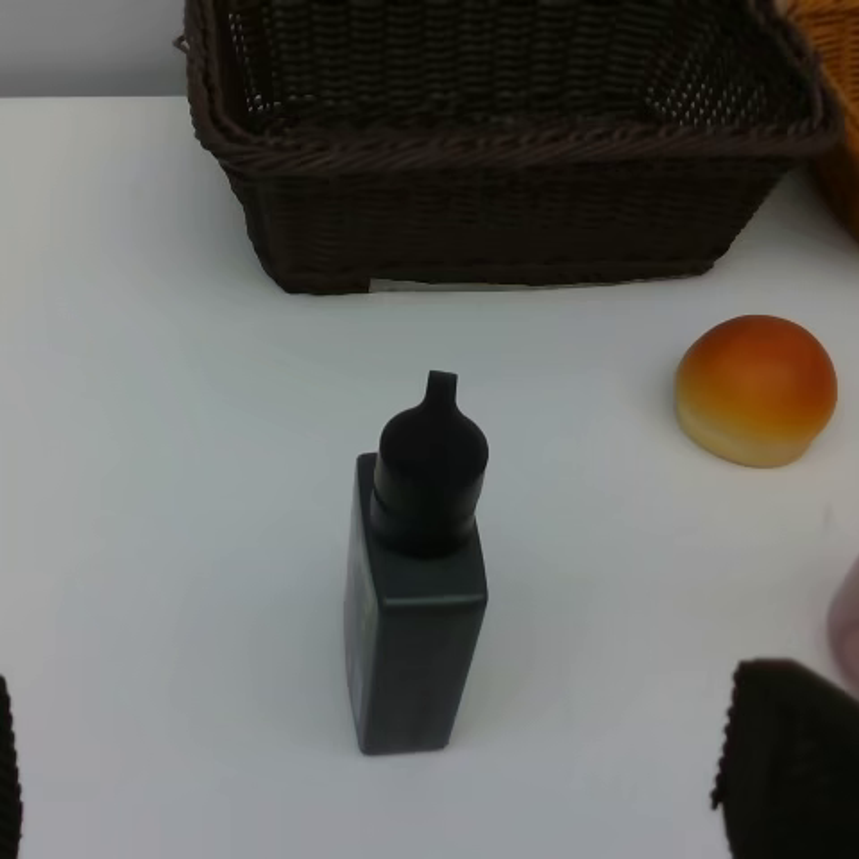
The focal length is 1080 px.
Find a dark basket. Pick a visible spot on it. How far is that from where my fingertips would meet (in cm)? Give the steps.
Where the fingertips would meet: pixel (368, 700), depth ≈ 12.4 cm
Dark basket: pixel (433, 142), depth ≈ 45.3 cm
Forward = object depth − fingertip depth = 45.3 − 12.4 = 32.9 cm
Right of the fingertips ≈ 3.6 cm
Down from the fingertips ≈ -15.3 cm
Total distance = √(forward² + right² + down²) = √(32.9² + 3.6² + (-15.3)²) = 36.5 cm
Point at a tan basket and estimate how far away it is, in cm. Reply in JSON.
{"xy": [856, 34], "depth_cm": 63.7}
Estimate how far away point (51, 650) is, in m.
0.406
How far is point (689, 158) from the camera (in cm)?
46.7
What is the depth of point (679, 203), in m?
0.499
